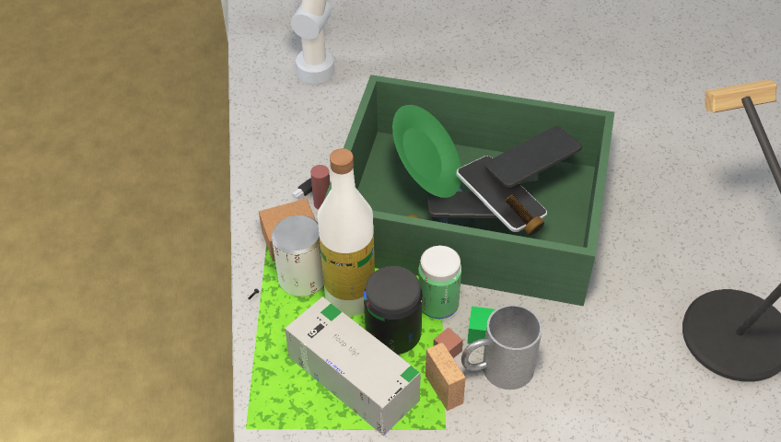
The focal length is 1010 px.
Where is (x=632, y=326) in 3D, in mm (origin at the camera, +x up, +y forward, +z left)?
(-155, 1486, -355)

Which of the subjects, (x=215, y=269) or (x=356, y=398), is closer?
(x=356, y=398)

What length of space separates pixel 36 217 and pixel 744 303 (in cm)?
190.0

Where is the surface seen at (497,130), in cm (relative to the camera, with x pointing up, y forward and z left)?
(15.1, 167.8, -17.8)

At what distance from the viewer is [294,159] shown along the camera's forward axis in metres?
1.711

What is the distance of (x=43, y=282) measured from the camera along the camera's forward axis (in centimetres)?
255.3

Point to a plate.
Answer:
(426, 150)

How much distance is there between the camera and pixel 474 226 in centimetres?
160.8

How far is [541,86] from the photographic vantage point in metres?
1.825

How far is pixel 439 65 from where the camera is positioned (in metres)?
1.862

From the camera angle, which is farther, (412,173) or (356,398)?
(412,173)

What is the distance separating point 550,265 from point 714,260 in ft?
0.956

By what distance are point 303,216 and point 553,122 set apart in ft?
1.470

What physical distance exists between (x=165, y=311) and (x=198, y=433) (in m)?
0.356

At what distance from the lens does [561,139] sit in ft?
5.209

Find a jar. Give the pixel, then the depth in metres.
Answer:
[393,308], 1.370 metres

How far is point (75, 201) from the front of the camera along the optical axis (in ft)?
8.955

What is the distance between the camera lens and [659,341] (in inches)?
57.82

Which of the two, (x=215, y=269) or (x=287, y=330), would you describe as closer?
(x=287, y=330)
